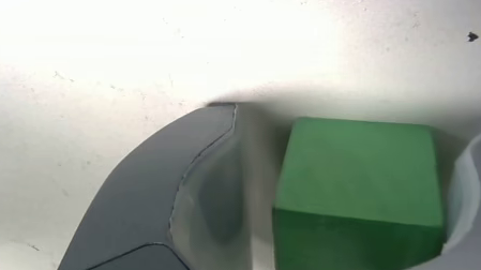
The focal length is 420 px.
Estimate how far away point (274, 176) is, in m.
0.146
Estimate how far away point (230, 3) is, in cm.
11.4
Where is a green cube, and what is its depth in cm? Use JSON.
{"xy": [358, 179], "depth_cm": 10.5}
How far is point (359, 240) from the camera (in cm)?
10.0
